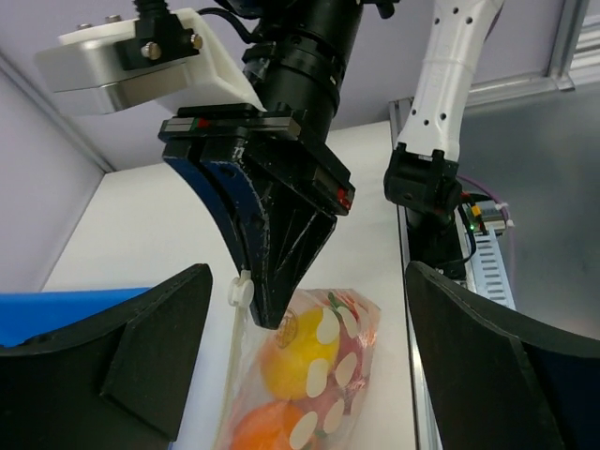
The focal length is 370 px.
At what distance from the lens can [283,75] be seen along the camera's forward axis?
193 mm

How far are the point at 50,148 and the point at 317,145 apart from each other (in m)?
0.86

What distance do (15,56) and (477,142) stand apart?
0.89 m

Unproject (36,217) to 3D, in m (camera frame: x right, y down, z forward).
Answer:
(-0.561, -0.016, 0.756)

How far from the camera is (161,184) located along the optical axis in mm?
818

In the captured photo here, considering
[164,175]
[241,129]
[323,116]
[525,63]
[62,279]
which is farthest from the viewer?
[164,175]

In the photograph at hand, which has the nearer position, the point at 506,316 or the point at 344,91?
the point at 506,316

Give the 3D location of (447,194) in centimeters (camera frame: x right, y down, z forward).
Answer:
(16.8, -3.7, 42.8)

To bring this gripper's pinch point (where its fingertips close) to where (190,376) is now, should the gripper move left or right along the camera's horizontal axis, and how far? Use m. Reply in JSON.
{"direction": "left", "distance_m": 0.041}

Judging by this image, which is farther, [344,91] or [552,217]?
[344,91]

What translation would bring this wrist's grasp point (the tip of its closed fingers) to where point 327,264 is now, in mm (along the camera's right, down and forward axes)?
(34, 41, 415)

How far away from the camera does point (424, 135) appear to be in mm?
423

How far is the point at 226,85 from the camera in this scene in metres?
0.15

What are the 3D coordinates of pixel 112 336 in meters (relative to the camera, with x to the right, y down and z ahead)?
(-0.042, 0.024, 0.079)

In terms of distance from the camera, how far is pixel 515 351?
0.07 m

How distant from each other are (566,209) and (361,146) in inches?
13.61

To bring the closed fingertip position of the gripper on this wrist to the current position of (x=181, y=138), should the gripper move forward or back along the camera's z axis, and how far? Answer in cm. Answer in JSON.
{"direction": "forward", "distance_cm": 2.6}

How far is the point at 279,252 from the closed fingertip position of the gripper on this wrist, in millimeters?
64

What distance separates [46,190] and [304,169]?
81.9 centimetres

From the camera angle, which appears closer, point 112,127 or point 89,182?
point 112,127

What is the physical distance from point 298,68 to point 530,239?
0.44m

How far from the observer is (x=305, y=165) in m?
0.19

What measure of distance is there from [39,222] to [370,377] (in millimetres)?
739

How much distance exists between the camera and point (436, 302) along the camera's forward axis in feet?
0.38

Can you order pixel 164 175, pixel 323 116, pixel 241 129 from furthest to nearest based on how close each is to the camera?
pixel 164 175 > pixel 323 116 > pixel 241 129

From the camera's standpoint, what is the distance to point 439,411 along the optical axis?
0.11m

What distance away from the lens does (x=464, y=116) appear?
660mm
